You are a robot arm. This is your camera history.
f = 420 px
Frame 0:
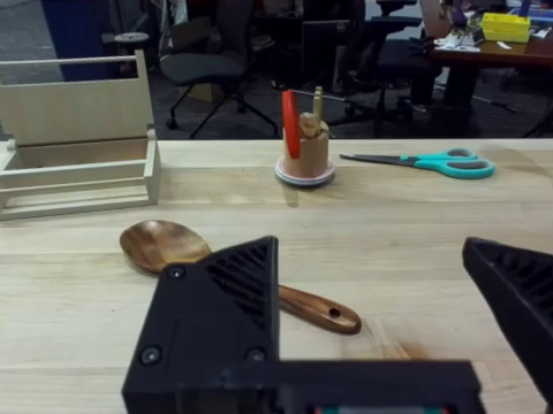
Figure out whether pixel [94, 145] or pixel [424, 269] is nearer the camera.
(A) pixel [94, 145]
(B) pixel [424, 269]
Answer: B
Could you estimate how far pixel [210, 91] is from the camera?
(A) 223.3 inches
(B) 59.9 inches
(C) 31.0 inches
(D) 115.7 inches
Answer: D
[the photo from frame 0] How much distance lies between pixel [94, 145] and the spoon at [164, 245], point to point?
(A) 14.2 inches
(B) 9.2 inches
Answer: B
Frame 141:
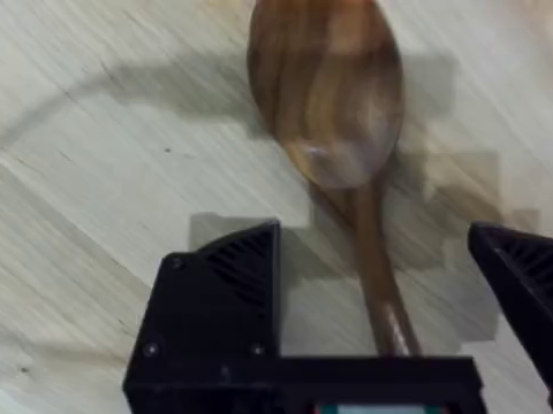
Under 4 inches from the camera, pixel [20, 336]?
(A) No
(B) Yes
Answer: A
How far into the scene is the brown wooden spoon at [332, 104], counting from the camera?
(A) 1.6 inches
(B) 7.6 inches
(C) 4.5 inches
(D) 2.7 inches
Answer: B
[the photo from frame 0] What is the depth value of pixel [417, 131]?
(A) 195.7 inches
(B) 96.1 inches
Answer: B
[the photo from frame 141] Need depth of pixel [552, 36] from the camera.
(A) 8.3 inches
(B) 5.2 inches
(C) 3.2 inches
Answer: A
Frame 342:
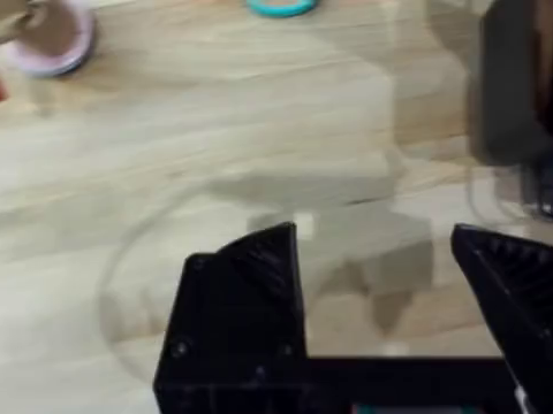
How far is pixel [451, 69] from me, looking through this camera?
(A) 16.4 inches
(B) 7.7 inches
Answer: A
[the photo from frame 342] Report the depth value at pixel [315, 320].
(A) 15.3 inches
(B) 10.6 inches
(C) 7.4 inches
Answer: A
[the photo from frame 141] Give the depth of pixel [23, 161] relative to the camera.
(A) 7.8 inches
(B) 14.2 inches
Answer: A
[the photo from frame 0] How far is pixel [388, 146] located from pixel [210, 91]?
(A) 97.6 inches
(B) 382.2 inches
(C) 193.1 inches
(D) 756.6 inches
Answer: A
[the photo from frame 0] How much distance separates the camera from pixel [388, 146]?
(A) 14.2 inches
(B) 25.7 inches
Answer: B
